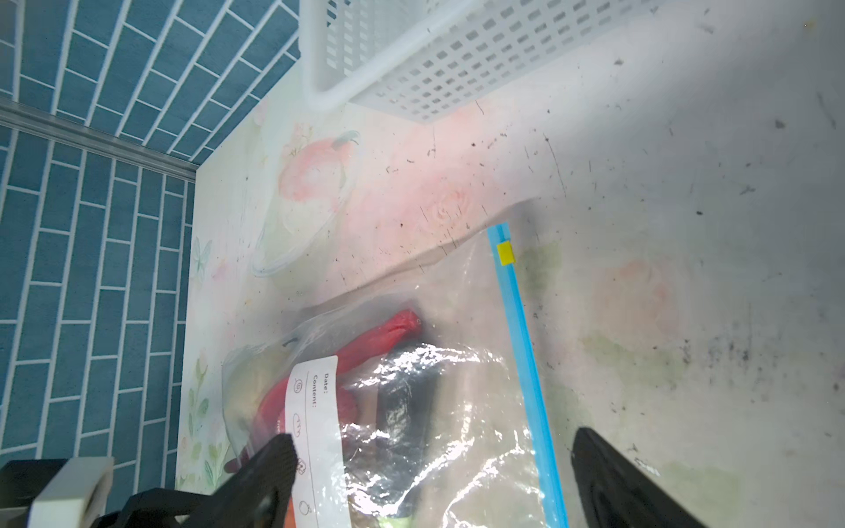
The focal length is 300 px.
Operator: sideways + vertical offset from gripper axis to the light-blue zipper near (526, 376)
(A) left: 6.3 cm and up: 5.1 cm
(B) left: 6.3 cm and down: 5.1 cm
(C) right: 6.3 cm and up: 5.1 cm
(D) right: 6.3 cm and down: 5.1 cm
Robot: D
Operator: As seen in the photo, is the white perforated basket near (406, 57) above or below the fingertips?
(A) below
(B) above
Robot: B
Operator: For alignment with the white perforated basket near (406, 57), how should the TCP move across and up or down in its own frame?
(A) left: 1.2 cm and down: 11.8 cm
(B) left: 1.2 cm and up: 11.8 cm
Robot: B
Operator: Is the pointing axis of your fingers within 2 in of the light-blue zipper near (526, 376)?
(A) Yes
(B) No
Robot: B
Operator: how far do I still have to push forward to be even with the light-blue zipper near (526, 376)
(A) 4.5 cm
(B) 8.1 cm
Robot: B
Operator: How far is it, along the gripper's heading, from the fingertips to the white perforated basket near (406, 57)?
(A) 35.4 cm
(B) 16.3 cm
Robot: B
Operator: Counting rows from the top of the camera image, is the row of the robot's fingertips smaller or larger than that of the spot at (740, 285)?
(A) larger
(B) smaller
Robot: A
